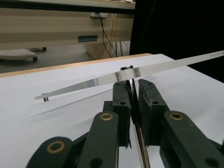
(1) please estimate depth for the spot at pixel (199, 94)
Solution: Approx. 400 mm
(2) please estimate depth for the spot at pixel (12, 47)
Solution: Approx. 1235 mm
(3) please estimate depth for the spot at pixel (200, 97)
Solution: Approx. 392 mm
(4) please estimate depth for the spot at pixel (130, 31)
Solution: Approx. 1719 mm
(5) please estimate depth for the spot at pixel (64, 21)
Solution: Approx. 1320 mm
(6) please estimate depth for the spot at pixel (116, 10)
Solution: Approx. 1289 mm
